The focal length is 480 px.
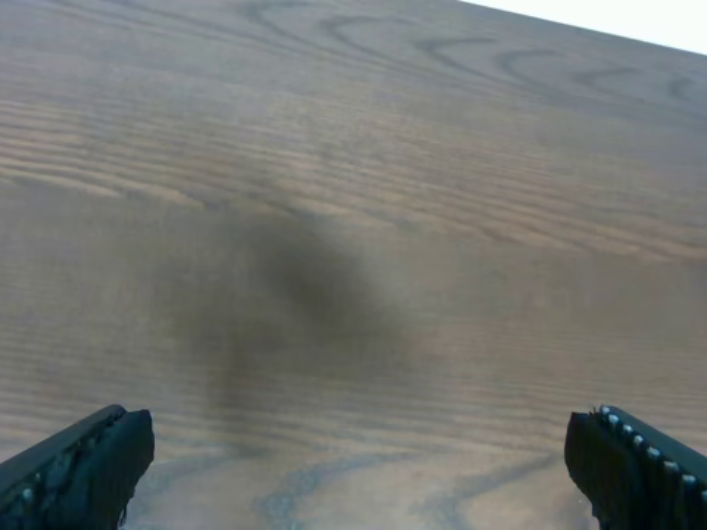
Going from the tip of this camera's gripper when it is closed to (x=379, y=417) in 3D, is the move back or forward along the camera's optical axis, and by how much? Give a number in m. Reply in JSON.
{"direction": "forward", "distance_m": 0.241}

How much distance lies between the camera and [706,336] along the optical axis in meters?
0.425

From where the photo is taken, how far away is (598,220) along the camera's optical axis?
46.4 centimetres

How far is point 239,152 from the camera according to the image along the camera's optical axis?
41.7 cm

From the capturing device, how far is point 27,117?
0.393 meters

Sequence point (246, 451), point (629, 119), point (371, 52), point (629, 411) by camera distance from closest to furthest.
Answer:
point (246, 451) → point (629, 411) → point (371, 52) → point (629, 119)

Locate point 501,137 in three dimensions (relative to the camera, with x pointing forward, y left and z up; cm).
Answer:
(49.0, -15.3, 13.1)

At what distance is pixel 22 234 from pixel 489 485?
0.376 meters

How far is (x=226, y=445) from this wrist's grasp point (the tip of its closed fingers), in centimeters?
24.4

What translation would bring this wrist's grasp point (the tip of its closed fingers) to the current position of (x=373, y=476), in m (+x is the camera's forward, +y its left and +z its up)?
(0.222, -0.012, -0.107)

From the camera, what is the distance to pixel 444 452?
1.094ft

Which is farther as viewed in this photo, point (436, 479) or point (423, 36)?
point (423, 36)

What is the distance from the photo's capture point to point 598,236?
45.4cm

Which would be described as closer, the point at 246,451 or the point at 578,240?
the point at 246,451

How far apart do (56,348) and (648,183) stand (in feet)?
1.847

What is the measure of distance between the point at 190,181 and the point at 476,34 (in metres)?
0.384

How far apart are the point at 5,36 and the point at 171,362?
342 millimetres

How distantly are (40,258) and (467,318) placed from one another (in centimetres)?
32.1

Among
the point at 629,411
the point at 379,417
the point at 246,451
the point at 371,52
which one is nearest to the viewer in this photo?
the point at 246,451

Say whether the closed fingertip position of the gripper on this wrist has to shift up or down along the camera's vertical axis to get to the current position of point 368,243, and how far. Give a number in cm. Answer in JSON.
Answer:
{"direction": "up", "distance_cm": 5.2}

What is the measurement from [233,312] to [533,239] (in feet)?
0.900

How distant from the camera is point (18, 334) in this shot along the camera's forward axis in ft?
1.035

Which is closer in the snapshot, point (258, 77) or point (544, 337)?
point (544, 337)

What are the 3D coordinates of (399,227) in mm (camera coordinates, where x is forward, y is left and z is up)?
(414, -40, 32)

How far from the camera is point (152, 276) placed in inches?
13.84

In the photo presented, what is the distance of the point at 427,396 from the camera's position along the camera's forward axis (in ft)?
1.148

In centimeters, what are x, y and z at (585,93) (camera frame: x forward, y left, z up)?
(55.2, -27.2, 20.1)
